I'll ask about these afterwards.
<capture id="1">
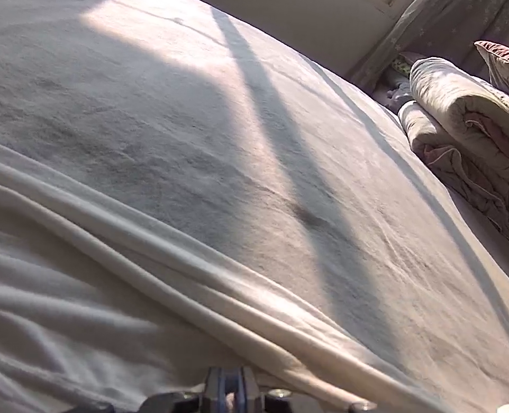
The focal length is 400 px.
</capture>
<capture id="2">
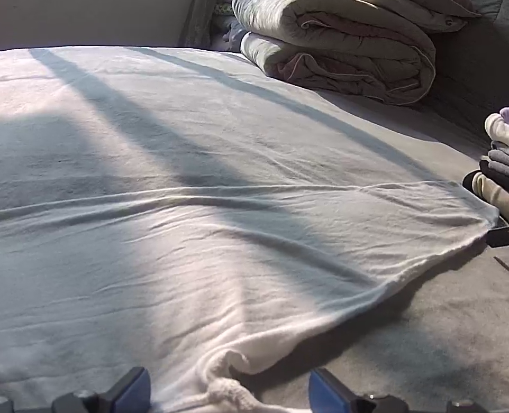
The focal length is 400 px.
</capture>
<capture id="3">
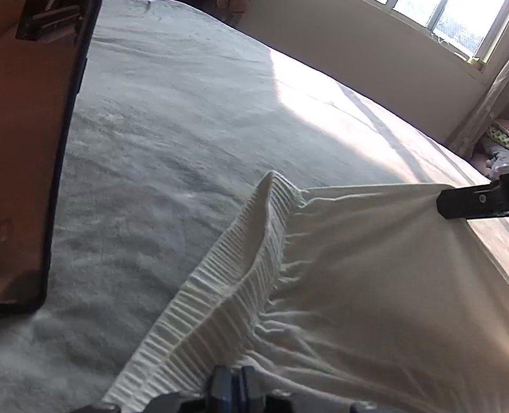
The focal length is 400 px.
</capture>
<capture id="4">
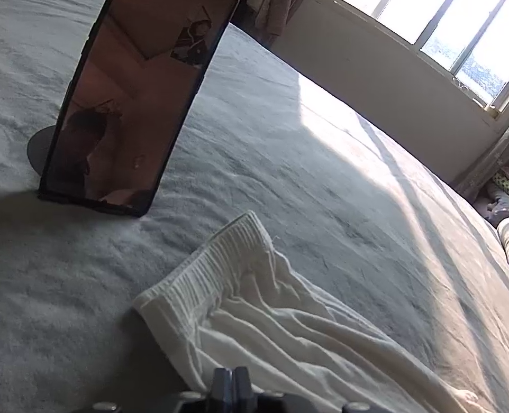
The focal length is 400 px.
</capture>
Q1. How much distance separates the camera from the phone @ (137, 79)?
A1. 8.8 inches.

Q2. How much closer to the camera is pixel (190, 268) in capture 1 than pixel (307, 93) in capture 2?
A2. 27.5 inches.

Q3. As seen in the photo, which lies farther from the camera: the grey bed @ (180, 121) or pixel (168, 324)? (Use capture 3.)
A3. The grey bed @ (180, 121).

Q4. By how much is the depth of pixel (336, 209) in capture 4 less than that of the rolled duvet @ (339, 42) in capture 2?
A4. 20.2 inches.

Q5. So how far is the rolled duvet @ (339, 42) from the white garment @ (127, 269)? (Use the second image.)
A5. 36.9 inches.

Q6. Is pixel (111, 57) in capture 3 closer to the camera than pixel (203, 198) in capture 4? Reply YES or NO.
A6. NO.

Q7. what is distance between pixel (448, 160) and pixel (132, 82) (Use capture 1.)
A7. 31.7 inches.

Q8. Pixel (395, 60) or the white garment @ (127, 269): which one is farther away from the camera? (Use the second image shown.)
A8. Pixel (395, 60).

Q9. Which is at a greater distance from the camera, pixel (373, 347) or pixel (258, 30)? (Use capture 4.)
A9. Pixel (258, 30).

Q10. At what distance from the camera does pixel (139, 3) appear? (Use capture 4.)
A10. 8.1 inches.

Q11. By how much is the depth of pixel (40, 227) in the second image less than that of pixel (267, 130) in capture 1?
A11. 8.3 inches.

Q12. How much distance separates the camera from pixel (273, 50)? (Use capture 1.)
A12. 39.3 inches.

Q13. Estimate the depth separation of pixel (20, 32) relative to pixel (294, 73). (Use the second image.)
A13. 35.4 inches.

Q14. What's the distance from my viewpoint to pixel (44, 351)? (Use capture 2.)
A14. 5.9 inches.

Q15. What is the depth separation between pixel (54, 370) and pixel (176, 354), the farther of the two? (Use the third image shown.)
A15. 0.9 inches.

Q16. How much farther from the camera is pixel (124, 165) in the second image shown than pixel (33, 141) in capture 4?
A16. 3.7 inches.

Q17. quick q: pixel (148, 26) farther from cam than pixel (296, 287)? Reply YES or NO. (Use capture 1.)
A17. YES.

